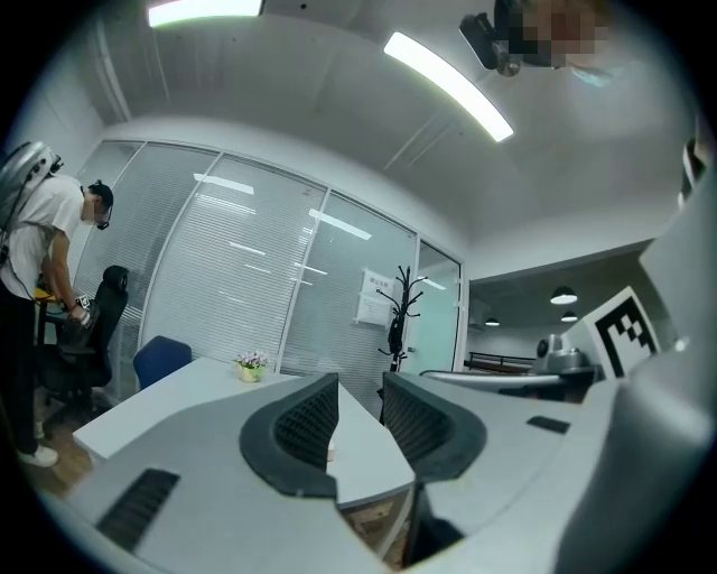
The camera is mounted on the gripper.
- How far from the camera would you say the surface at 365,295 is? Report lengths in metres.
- 1.436 metres
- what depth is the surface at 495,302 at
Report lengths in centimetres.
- 527.0 centimetres
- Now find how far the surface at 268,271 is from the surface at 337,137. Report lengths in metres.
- 1.770 metres
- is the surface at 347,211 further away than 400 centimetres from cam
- Nope
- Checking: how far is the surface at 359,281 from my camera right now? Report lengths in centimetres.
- 143.9 centimetres
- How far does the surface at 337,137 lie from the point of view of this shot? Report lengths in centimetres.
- 159.8 centimetres
